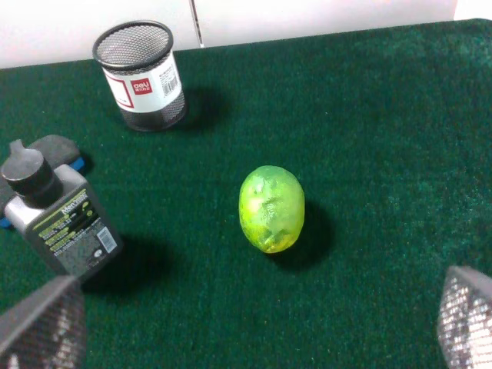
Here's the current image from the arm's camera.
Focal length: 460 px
The width of the ball seen at (271, 208) is 58 mm.
Relative to the camera, the ball seen at (271, 208) sits at a depth of 393 mm.
